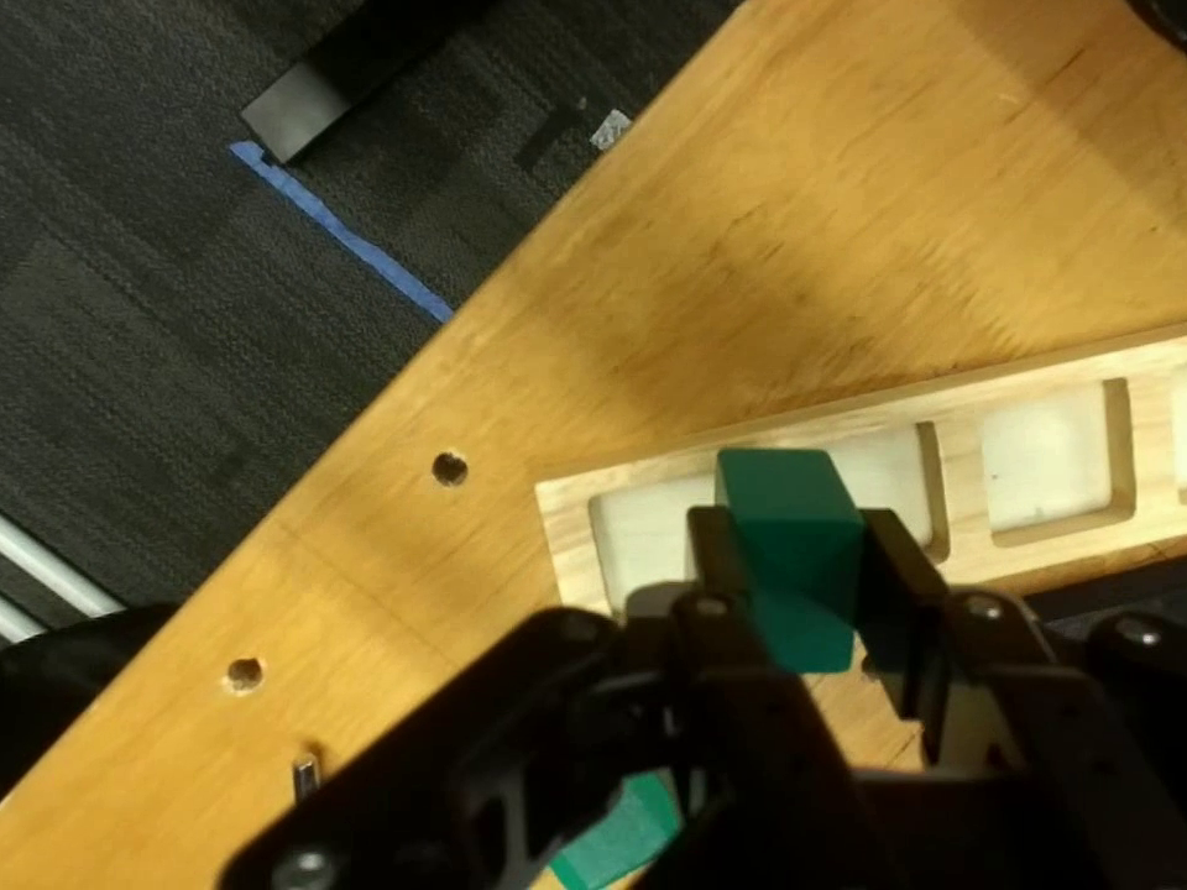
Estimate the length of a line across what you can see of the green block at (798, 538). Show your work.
Physical span ≈ 4.7 cm
Opposite edges: (772, 450), (838, 670)
Apparent span = √((838 - 772)² + (670 - 450)²) = 230 px
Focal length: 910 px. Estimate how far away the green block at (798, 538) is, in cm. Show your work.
Depth = focal length × physical span / apparent span = 910 × 4.7 / 230 = 18.6 cm
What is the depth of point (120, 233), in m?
1.048
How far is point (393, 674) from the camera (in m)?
0.247
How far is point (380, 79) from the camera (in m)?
0.989
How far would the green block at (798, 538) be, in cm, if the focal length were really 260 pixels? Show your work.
Depth = focal length × physical span / apparent span = 260 × 4.7 / 230 = 5.3 cm
